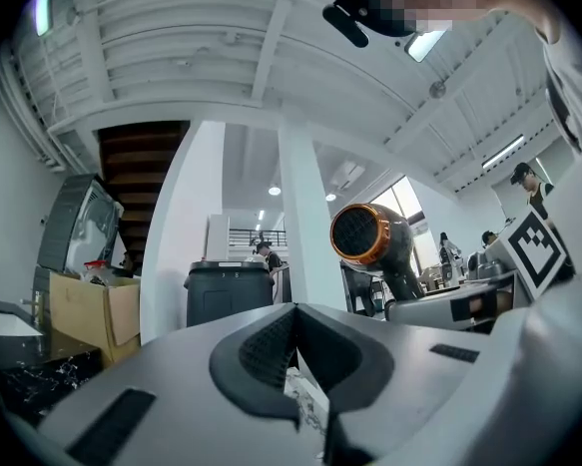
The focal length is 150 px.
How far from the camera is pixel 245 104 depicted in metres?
1.082

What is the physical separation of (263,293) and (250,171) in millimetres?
3750

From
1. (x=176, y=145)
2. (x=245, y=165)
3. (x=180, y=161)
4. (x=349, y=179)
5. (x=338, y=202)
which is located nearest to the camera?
(x=180, y=161)

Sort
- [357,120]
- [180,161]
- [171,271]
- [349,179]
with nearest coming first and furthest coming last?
[171,271] < [180,161] < [357,120] < [349,179]

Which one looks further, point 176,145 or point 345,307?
point 176,145

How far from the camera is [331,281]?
710 millimetres

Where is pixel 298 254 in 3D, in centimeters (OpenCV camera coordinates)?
(4.0, 11.2, 76.3)

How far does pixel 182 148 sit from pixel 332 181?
436.8 centimetres

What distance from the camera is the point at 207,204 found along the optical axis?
6.207ft

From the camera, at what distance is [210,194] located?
2044 millimetres

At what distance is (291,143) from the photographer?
102.0cm

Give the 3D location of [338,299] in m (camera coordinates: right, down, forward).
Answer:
(0.232, 0.329, 0.685)

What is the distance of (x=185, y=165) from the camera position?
961mm

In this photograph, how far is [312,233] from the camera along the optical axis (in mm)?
780

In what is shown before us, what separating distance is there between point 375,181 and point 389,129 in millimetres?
3741

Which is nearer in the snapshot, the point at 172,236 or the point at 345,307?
the point at 345,307

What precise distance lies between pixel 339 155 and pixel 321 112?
8.222ft

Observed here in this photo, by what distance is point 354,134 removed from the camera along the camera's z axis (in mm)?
1584

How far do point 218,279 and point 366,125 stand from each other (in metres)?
2.336

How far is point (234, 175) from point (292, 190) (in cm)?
372.2

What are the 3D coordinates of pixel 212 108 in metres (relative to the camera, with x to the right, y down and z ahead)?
(-0.731, -1.138, 1.052)

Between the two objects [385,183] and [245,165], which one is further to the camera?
[385,183]

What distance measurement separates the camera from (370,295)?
162.4cm
